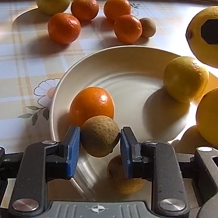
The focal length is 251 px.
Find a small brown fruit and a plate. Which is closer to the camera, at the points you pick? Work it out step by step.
Small brown fruit: pixel (101, 135), depth: about 13.6 cm
Plate: pixel (130, 64), depth: about 26.2 cm
Comparison: 13.6 < 26.2
Closer to the camera: small brown fruit
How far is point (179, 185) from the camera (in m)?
0.070
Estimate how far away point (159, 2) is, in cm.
43.6
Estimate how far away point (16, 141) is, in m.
0.188
